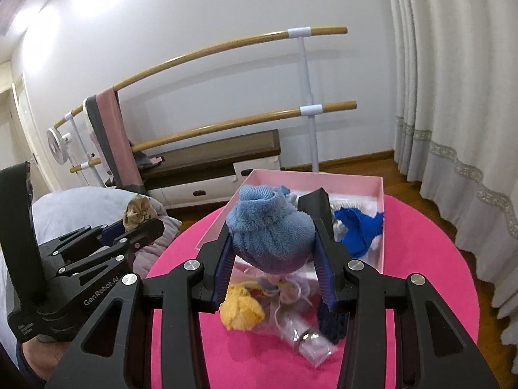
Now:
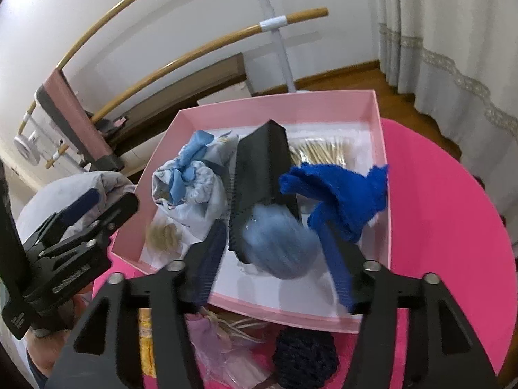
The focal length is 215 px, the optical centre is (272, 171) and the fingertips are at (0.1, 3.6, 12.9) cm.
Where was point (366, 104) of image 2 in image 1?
[376, 185]
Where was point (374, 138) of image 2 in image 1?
[379, 206]
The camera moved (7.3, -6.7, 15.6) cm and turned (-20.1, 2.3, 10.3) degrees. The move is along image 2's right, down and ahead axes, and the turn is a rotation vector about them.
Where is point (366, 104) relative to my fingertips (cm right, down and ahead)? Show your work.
Match in image 1: (376, 185)
Lens distortion: too large to triangulate
Depth by eye ≈ 22.9 cm
Right of the camera ≈ 11.2 cm
Down from the camera ≈ -8.0 cm
Offset = (right, down, depth) − fingertips = (11.2, -8.0, 22.9) − (0.1, 3.6, 12.9) = (11.1, -11.6, 10.0) cm
Between the fingers? no
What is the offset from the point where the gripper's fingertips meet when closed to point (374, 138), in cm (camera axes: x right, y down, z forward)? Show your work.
Match in image 1: (379, 206)
Lens distortion: too large to triangulate
Depth by eye ≈ 22.2 cm
Right of the camera ≈ 11.5 cm
Down from the camera ≈ -3.7 cm
Offset = (right, down, depth) − fingertips = (11.5, -3.7, 22.2) − (0.1, 3.6, 12.9) = (11.4, -7.3, 9.3) cm
Between the fingers? no
